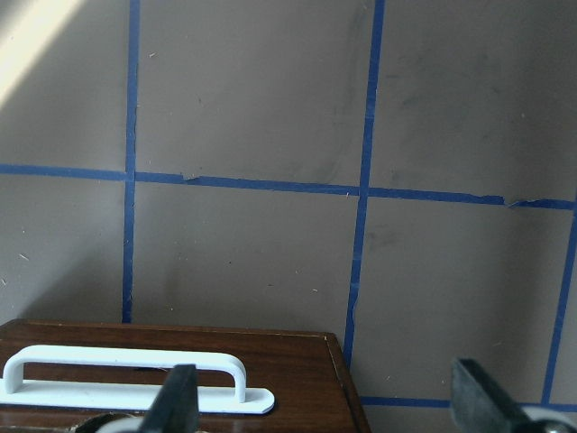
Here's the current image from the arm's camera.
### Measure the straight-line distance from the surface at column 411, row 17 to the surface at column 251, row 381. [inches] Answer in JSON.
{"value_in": 14.7}

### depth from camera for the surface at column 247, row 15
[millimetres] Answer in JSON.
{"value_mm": 408}

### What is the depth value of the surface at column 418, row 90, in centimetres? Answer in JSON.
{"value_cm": 42.4}

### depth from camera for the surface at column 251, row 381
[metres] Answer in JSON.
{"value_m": 0.347}

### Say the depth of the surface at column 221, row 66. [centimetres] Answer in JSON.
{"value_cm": 41.4}

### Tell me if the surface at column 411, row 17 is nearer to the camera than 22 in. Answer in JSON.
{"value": true}

